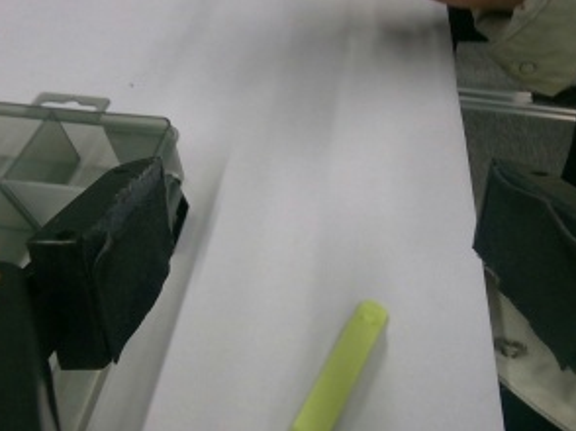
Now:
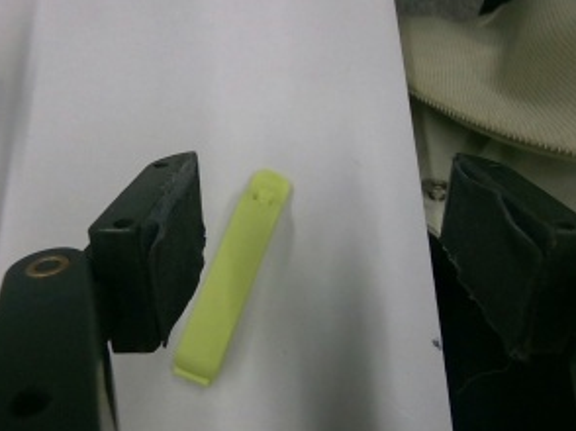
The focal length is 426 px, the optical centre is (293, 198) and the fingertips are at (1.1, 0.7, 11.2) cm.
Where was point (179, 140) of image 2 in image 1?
[308, 271]
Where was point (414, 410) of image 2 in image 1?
out of view
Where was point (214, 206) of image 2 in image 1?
[329, 323]
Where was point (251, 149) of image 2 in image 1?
[360, 284]
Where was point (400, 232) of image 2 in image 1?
[471, 355]
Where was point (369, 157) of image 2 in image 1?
[448, 298]
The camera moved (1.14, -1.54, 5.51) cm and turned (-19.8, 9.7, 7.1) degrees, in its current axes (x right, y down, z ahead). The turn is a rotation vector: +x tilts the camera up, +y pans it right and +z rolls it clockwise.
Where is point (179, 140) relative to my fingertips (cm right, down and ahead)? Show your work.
In image 1: (308, 271)
Lens distortion: small
With the camera's turn undone = (308, 271) rotated by (19.8, -9.7, -7.1) degrees = (235, 124)
Parallax in x = 235 - 179 = 56 px
Pixels from centre = 235 - 293 = -58 px
Depth = (focal length · move right - pixels from centre · move ahead) / parallax = (426 · 1.14 - (-58) · 5.51) / 56 = (485.64 - (-319.58)) / 56 = 805.22 / 56 = 14.4 cm
Right of the camera = (x - centre x) · depth / focal length = (179 - 293) · 14.4 / 426 = -3.9 cm
Down from the camera = (y - centre y) · depth / focal length = (140 - 198) · 14.4 / 426 = -2.0 cm
From the fingertips = (right, down, depth) - fingertips = (-3.9, -2.0, 14.4) - (1.1, 0.7, 11.2) = (-5.0, -2.7, 3.2) cm
Between the fingers? no
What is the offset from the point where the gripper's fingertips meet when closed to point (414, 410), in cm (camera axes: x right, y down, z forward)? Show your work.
In image 1: out of view, so can't triangulate
Depth by eye ≈ 12.5 cm
Right of the camera = (x - centre x) · depth / focal length = (414 - 293) · 12.5 / 426 = 3.6 cm
Down from the camera = (y - centre y) · depth / focal length = (410 - 198) · 12.5 / 426 = 6.2 cm
From the fingertips = (right, down, depth) - fingertips = (3.6, 6.2, 12.5) - (1.1, 0.7, 11.2) = (2.5, 5.5, 1.3) cm
Between the fingers? no
